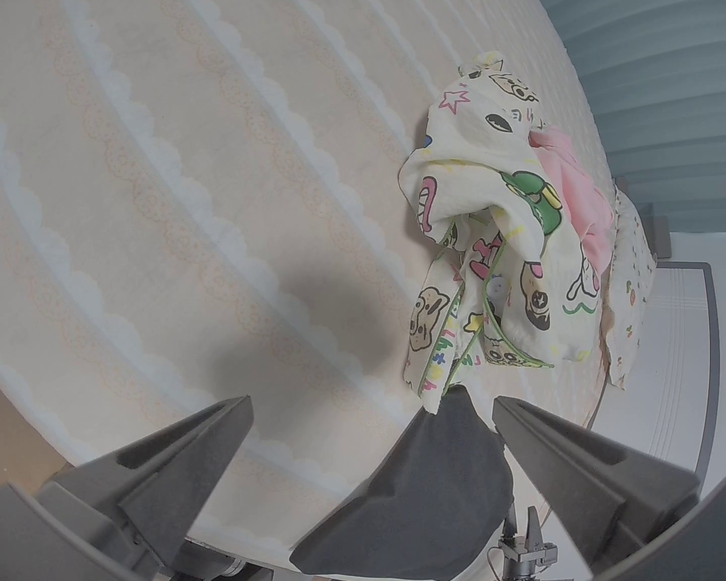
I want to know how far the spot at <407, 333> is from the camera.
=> Approx. 20.6 cm.
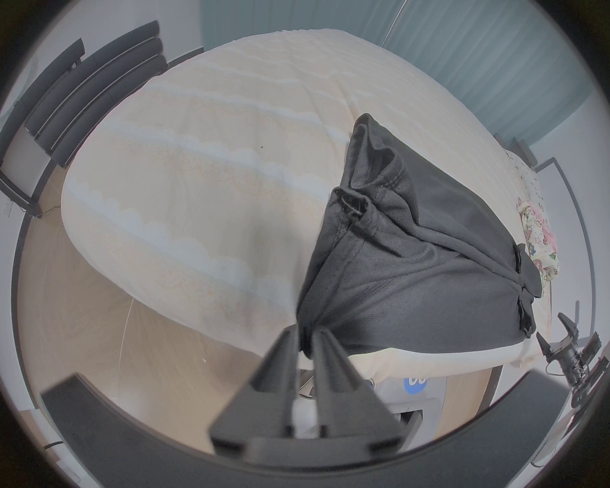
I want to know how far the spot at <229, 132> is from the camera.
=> Approx. 11.3 cm.
